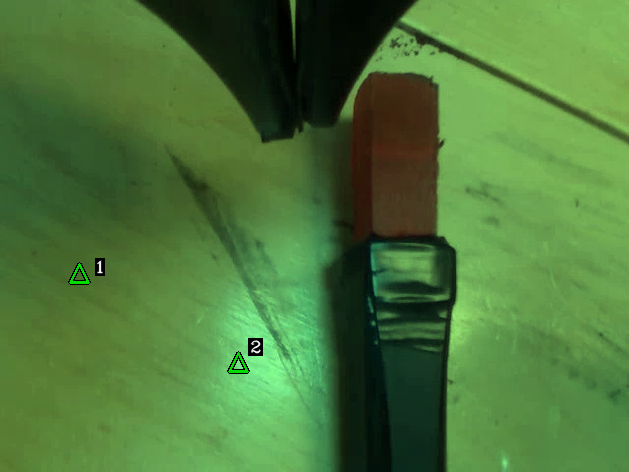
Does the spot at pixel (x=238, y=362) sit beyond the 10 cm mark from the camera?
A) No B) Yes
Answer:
B
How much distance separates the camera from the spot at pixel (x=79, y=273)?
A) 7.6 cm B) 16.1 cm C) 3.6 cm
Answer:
B
